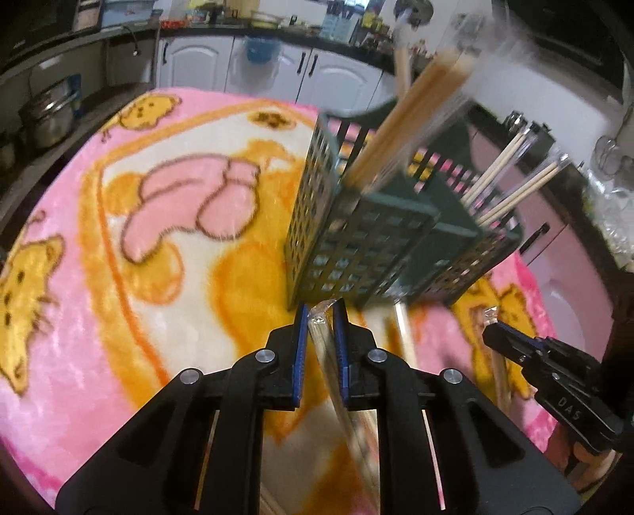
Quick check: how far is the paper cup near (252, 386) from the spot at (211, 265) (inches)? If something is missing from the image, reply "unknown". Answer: unknown
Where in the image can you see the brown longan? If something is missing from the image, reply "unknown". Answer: unknown
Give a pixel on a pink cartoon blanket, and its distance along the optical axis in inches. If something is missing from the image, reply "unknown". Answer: (158, 237), 7.1 inches
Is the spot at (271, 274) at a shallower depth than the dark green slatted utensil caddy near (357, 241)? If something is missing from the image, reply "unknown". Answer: No
